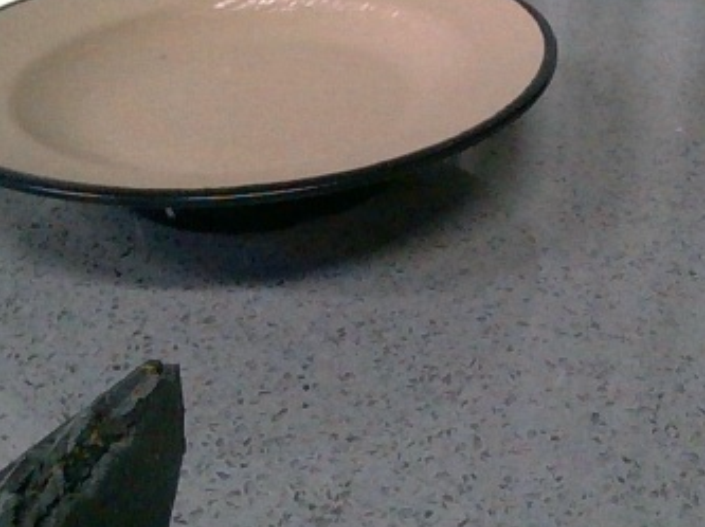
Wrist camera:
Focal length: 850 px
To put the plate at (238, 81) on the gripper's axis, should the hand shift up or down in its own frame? down
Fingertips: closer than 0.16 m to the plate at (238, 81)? no
